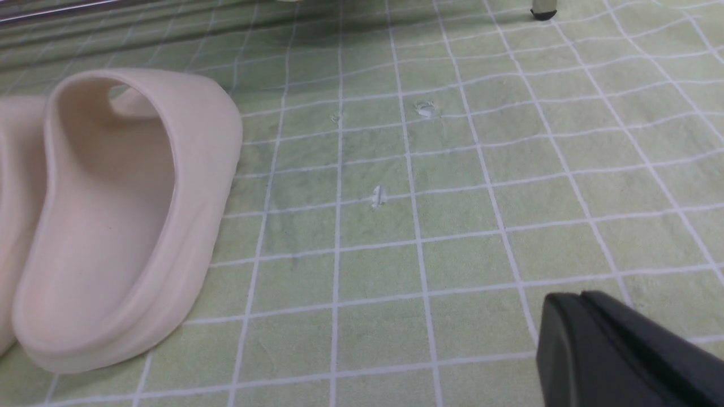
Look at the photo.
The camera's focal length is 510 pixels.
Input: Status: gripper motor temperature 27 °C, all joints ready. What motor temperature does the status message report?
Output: The status message reports a gripper motor temperature of 27 °C.
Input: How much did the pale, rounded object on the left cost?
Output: I can't tell its price from the photo.
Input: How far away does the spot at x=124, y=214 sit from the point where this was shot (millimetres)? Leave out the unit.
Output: 327
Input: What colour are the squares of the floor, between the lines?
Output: Muted green.
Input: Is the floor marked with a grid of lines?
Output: Yes, a grid of pale lines runs across the floor.
